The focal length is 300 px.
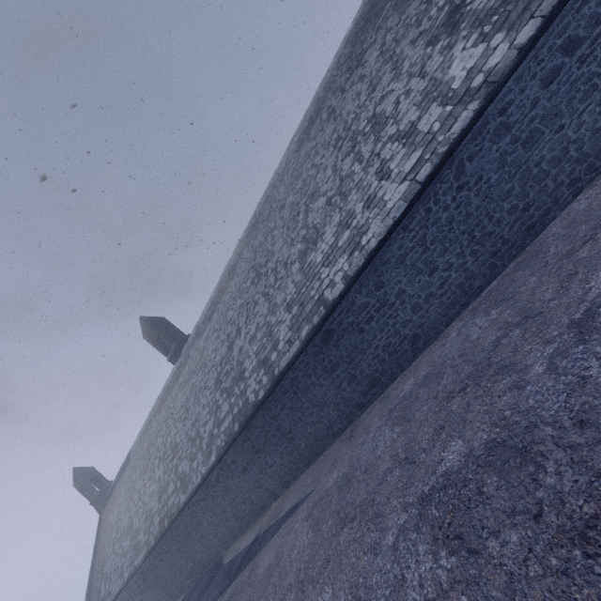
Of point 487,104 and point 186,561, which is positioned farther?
point 186,561

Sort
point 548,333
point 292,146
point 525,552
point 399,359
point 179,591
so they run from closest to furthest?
point 525,552, point 548,333, point 399,359, point 292,146, point 179,591

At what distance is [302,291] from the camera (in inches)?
402

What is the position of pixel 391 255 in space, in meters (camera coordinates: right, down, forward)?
(2.44, -1.20, 8.10)

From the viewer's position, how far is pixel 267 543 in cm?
952

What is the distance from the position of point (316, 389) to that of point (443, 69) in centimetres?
962

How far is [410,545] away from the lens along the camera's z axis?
412cm

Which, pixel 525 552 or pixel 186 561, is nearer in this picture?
pixel 525 552

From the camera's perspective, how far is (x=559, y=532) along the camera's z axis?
267 cm

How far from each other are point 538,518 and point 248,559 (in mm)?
10610

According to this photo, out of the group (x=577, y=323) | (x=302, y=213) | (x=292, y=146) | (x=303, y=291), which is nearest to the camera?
(x=577, y=323)

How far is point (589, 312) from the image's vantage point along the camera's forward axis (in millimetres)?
4062

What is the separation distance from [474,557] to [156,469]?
777 inches

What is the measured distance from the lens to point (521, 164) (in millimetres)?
6711

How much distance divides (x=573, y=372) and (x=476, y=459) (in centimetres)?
165

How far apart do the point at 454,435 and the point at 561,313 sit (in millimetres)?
2486

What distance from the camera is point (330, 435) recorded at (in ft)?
33.8

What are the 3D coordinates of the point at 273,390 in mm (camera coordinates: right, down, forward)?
(-926, 3103, 10398)

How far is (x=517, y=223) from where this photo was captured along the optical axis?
7023 millimetres

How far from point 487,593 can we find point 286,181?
13.8m

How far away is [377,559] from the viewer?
4531 millimetres

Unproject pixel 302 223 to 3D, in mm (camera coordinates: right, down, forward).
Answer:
(89, -2891, 11352)

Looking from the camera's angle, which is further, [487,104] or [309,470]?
[309,470]
